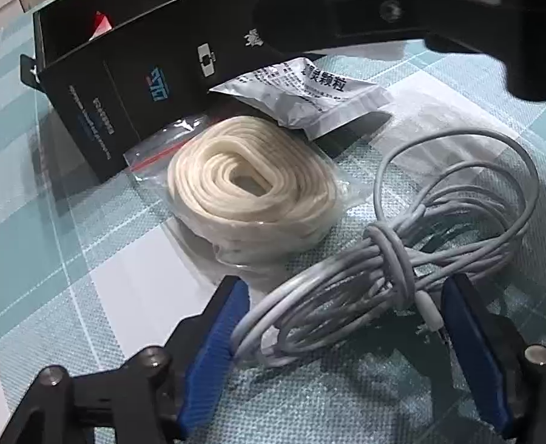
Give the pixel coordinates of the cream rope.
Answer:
(252, 187)

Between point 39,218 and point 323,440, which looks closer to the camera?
point 323,440

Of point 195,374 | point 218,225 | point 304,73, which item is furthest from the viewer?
point 304,73

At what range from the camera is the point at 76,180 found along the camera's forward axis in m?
0.20

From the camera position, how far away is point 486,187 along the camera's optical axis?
153mm

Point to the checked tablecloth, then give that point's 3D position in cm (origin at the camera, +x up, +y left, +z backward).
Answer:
(45, 206), at (0.5, 13.5, -19.0)

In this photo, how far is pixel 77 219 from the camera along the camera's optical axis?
18.0 centimetres

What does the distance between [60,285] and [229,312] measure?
10.5 centimetres

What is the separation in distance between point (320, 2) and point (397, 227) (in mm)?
93

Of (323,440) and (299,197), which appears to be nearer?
(323,440)

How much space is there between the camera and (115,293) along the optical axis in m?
0.15

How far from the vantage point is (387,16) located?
0.216ft

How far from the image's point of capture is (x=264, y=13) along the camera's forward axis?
8.5 centimetres

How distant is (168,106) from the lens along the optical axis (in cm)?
18.6

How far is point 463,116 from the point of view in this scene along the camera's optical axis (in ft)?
0.60

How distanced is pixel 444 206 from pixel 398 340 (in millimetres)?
62

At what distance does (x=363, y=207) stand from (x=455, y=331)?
0.248 ft

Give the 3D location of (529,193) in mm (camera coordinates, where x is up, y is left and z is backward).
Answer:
(12, -123, -149)

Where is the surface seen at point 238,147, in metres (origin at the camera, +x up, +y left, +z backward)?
(0.033, 0.016, -0.164)
